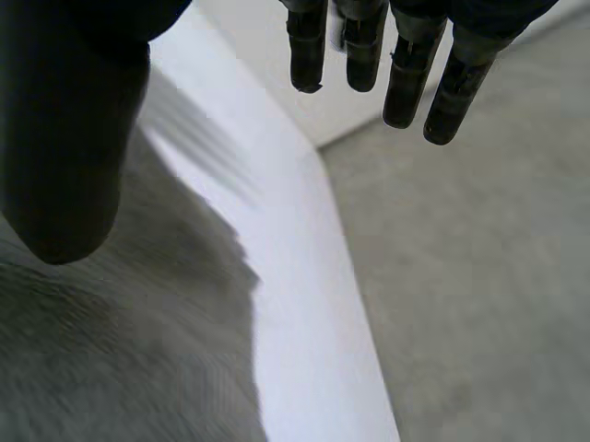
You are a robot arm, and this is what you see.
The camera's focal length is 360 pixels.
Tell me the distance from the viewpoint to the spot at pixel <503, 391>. 51.3 centimeters.
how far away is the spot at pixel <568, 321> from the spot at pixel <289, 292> 40.5 centimeters.
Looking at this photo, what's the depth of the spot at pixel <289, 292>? 43.4 centimeters.
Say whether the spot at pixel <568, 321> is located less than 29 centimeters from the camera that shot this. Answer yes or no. No.
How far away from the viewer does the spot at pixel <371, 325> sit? 65.3 centimeters.
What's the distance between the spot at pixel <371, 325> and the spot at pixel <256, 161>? 36.3 centimeters.
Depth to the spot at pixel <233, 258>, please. 35.1 centimeters.
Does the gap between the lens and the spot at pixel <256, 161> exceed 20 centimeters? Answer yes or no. Yes.
